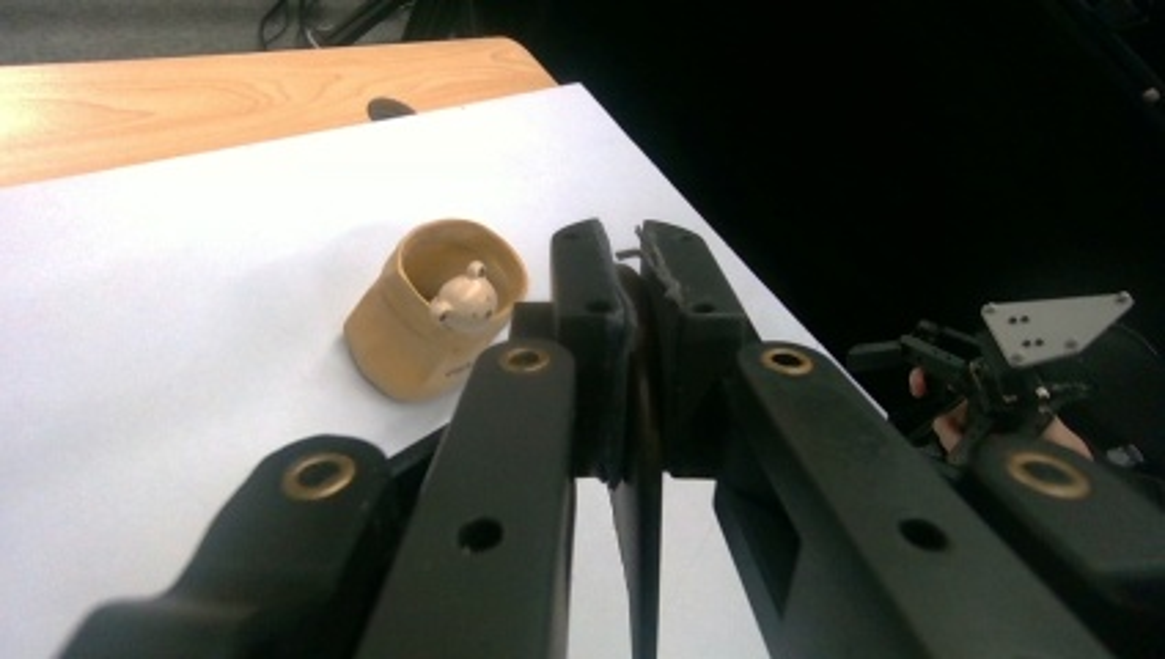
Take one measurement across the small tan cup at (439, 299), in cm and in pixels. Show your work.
Real span ≈ 10.5 cm
Opposite edges: (376, 383), (491, 232)
Span in the image = √((491 − 376)² + (383 − 232)²) = 190 px
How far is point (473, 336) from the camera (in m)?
0.304
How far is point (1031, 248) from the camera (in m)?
0.992
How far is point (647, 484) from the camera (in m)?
0.093
